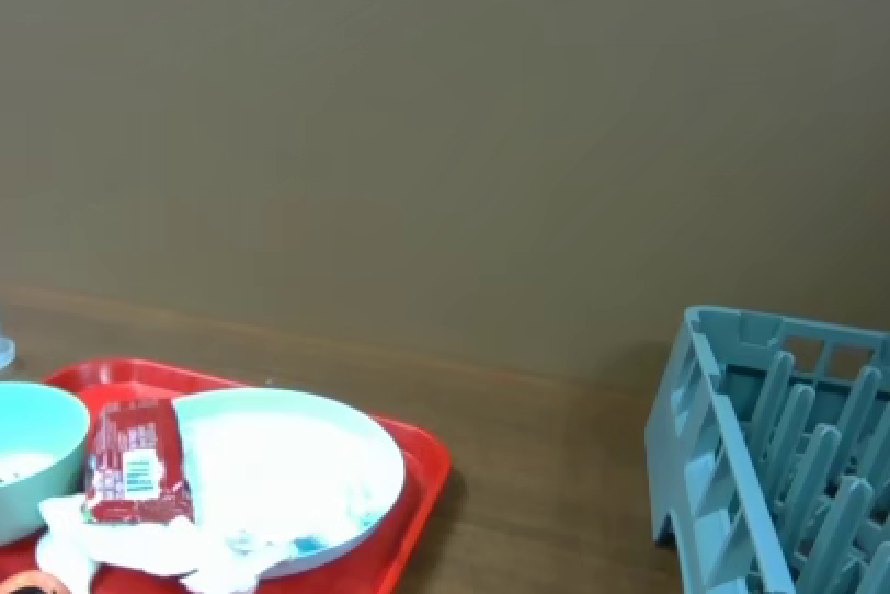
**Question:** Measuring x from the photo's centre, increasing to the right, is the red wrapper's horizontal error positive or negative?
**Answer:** negative

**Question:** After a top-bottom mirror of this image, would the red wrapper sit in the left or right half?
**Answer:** left

